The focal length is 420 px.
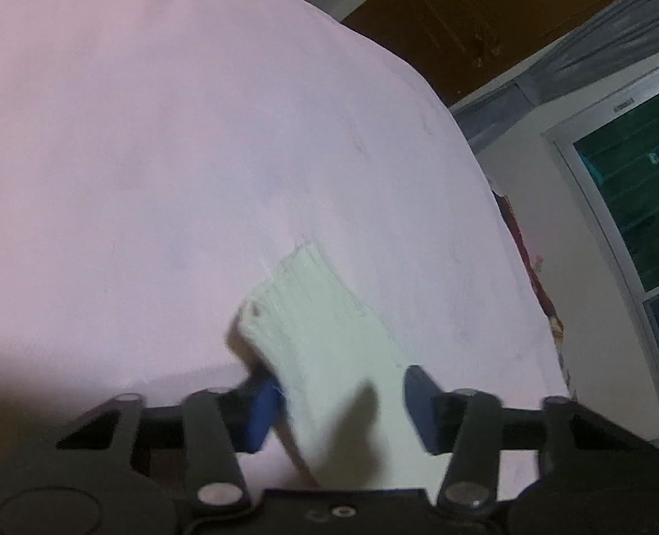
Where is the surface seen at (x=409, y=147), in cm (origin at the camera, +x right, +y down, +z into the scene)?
(7.0, -10.6, 35.6)

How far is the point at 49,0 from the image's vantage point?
0.386 feet

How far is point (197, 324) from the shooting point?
13.7 centimetres

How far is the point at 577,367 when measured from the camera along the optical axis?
166.1cm

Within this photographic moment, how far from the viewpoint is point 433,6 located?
179.5 centimetres

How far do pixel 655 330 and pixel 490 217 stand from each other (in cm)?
168.8

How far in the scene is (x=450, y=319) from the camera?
0.916 ft

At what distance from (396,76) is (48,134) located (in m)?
0.39

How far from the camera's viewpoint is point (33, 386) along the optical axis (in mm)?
88

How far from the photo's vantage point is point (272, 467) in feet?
0.43

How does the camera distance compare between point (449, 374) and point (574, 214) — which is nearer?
point (449, 374)

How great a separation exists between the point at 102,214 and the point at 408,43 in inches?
85.09

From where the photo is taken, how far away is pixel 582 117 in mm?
1541

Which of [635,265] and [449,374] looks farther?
[635,265]

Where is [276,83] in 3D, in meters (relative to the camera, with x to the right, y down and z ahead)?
(-0.032, -0.110, 0.232)

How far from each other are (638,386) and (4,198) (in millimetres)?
2156

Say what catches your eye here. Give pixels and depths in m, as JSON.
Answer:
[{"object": "brown wardrobe", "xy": [502, 0], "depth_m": 1.595}]

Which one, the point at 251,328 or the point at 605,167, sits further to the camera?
the point at 605,167
